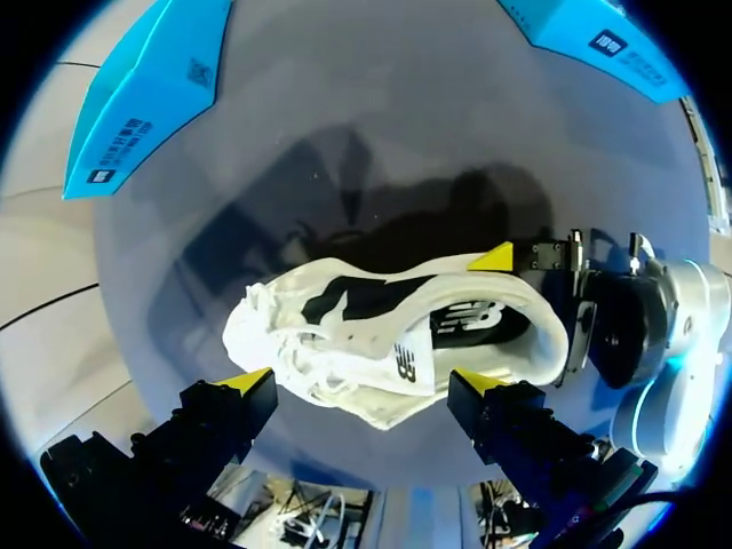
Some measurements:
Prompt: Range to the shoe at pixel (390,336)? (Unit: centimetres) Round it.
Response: approx. 12 centimetres

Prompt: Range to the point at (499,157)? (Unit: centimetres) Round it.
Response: approx. 18 centimetres

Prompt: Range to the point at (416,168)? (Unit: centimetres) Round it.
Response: approx. 20 centimetres

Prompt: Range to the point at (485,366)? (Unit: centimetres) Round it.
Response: approx. 15 centimetres

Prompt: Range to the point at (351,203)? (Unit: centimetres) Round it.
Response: approx. 21 centimetres

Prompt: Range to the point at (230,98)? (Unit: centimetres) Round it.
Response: approx. 20 centimetres

